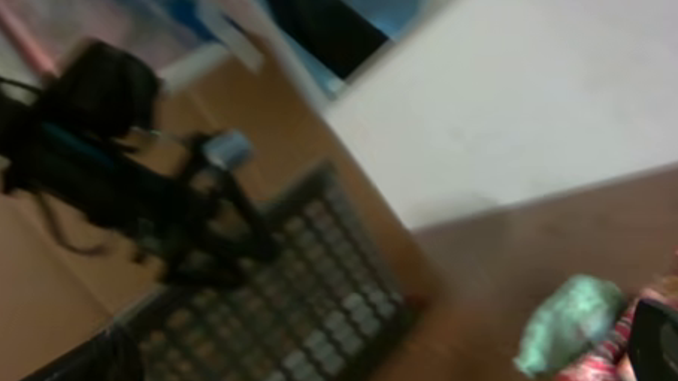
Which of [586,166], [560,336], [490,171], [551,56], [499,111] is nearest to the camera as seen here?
[560,336]

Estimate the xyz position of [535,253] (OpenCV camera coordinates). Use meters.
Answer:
(0.274, 0.087, 0.660)

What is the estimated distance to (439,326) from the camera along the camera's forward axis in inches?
26.25

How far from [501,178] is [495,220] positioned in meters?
0.078

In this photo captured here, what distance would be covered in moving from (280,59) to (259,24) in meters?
0.093

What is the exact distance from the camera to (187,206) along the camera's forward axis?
1.246 ft

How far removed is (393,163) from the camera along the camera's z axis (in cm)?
107.6

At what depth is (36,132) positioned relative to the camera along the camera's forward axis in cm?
36.9

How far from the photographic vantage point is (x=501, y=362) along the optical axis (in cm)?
50.9

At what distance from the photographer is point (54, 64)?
0.966 m

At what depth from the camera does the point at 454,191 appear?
38.38 inches

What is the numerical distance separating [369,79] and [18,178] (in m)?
0.701

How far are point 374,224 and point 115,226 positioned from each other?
841mm

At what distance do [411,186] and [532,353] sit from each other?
0.678 m

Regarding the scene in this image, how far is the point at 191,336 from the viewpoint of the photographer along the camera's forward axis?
578mm

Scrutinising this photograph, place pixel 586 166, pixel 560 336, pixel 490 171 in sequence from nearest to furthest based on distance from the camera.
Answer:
pixel 560 336
pixel 586 166
pixel 490 171

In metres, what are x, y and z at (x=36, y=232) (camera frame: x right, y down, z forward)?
(-0.560, 0.077, 0.937)

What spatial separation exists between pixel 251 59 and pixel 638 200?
0.858 meters

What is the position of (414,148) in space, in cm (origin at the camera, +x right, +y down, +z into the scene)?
(15.6, -8.6, 98.8)

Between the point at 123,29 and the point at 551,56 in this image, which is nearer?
the point at 551,56

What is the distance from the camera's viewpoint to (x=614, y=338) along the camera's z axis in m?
0.373

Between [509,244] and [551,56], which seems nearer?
[551,56]

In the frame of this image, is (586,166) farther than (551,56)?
Yes
